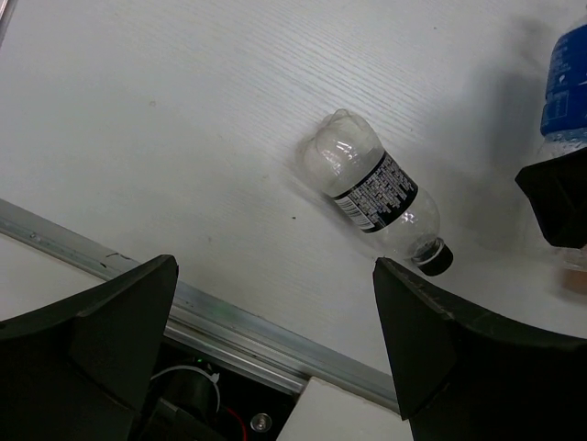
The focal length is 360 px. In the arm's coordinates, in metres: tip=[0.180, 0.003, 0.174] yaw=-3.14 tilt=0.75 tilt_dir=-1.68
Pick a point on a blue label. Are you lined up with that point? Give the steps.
Blue label: pixel (565, 109)
Going straight down, the gripper lands at: (261, 217)
Error right in the image ~ 0.210 m
Error up in the image ~ 0.082 m
Image right, in the arm's axes = (cos(yaw), sin(yaw)) = (cos(-3.14), sin(-3.14)) = (-1.000, -0.002)
Image up, in the arm's axes = (-sin(yaw), cos(yaw)) = (0.002, -1.000)
Move = error right * image right + error up * image up = 0.210 * (-1.000, -0.002) + 0.082 * (0.002, -1.000) = (-0.210, -0.082) m
Goal = tip + move = (0.180, 0.003) + (-0.210, -0.082) = (-0.030, -0.079) m
Length of the move = sqrt((-0.210)**2 + (-0.082)**2) = 0.225 m
Lined up (within 0.02 m)? 0.225 >= 0.02, so no
